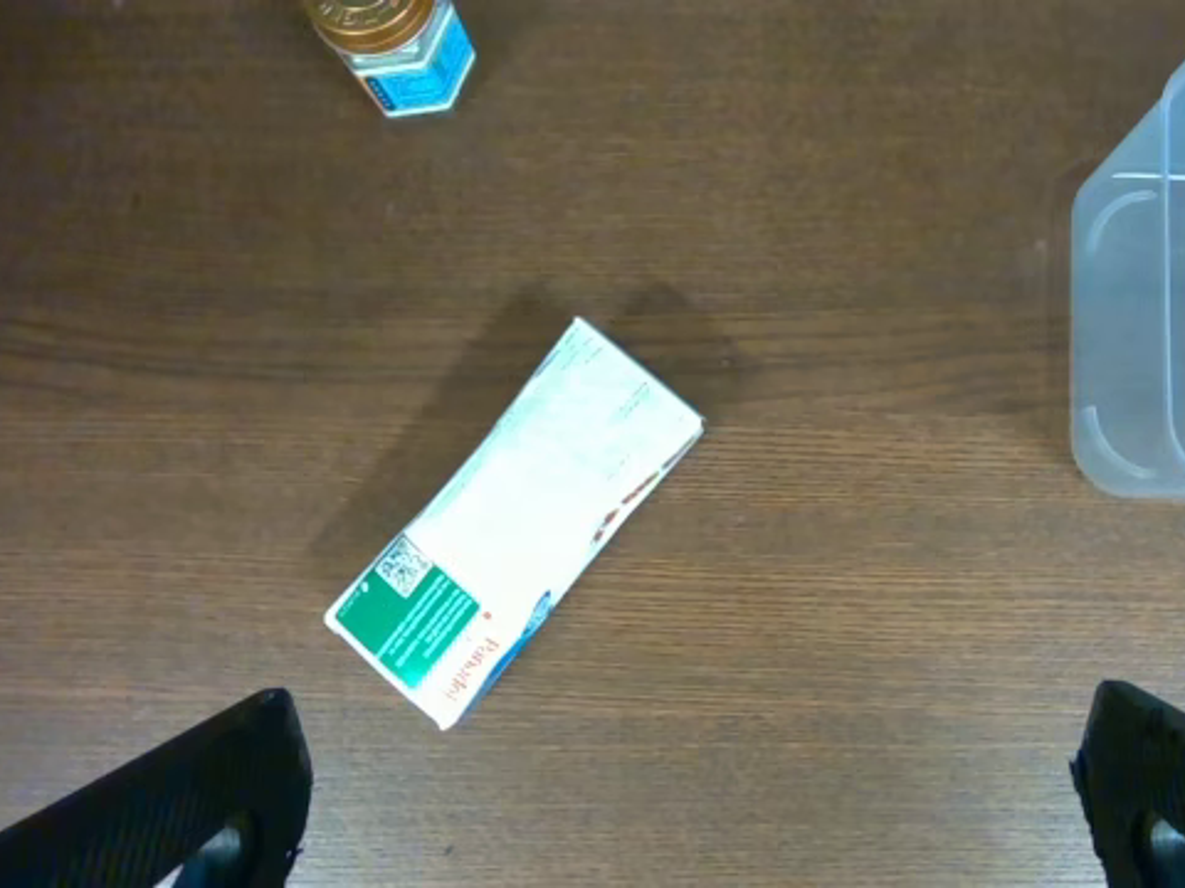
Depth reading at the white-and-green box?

23.1 centimeters

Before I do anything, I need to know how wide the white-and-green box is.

4.6 centimeters

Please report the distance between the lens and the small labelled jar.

24.9 centimeters

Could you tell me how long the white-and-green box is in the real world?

11.6 centimeters

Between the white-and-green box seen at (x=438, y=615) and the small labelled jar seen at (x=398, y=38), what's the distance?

17.9 centimeters

